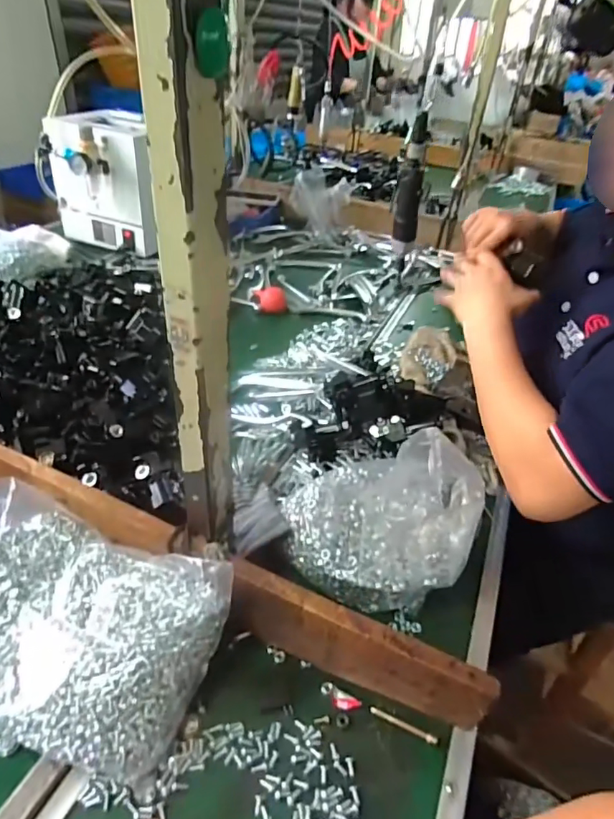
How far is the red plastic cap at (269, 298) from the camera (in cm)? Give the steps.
Edges: (255, 299), (287, 299)
Actual size across the view ≈ 6.4 cm
Size in the image = 287 − 255 = 32 px
Focal length ≈ 500 px
Distance = focal length × actual size ÷ size in the image = 500 × 6.4 ÷ 32 = 100.0 cm
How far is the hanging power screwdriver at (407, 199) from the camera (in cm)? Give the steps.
Edges: (420, 107), (401, 270)
Actual size across the view ≈ 27.1 cm
Size in the image = √((420 − 401)² + (270 − 107)²) = 164 px
Distance = focal length × actual size ÷ size in the image = 500 × 27.1 ÷ 164 = 82.6 cm
